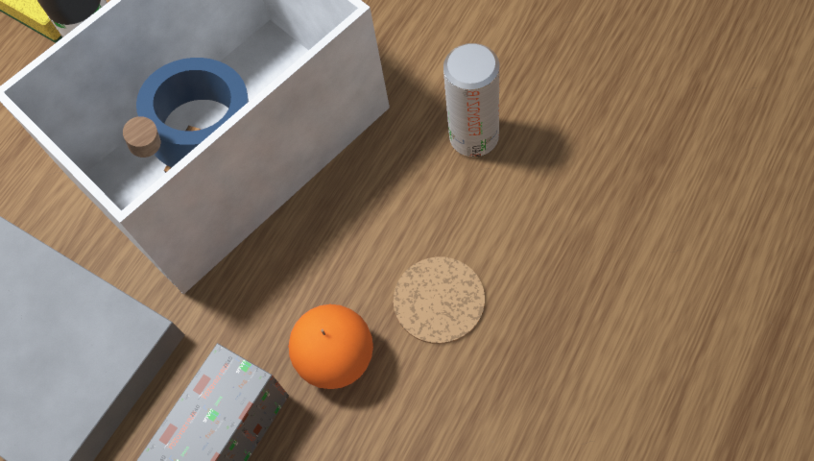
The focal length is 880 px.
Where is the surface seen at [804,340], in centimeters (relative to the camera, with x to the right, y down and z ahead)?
(37.2, 10.3, 82.4)

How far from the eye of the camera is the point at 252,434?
2.636ft

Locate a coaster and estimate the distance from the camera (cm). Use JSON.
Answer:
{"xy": [439, 300], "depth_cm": 86.9}

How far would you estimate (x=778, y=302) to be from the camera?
0.84 m

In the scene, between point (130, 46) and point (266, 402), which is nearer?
point (266, 402)

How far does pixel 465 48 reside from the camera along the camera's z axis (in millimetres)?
837

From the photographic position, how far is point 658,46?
0.98 metres

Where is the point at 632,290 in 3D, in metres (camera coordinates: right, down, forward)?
(0.220, 0.059, 0.860)

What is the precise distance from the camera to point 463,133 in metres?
0.90

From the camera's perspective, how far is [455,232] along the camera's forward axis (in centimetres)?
90.3

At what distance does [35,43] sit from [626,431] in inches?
31.76

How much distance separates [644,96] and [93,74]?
577 mm

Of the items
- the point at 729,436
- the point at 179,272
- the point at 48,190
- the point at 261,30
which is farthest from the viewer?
the point at 261,30

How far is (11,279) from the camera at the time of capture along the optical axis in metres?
0.88

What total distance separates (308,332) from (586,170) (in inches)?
13.39

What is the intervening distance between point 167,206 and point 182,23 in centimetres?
25.1

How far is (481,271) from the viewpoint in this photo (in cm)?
88.2

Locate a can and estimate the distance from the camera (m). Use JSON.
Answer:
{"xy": [472, 99], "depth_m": 0.836}
